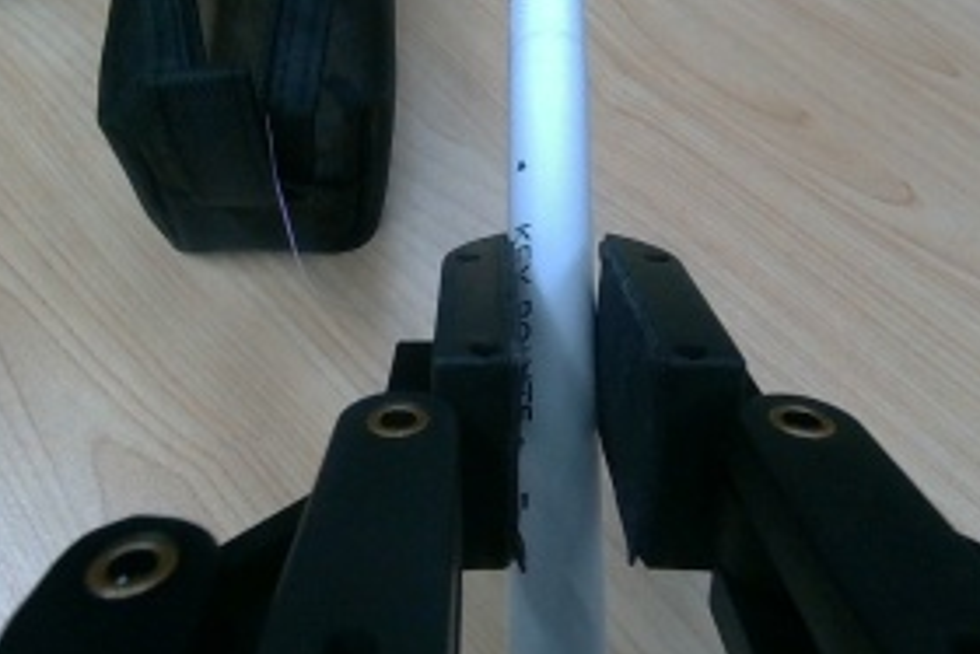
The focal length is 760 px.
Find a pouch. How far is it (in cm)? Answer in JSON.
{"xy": [253, 92], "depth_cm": 15.0}
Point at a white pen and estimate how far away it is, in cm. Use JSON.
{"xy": [558, 582], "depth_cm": 9.0}
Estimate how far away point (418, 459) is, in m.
0.067
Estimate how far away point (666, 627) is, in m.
0.170
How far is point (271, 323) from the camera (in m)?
0.202
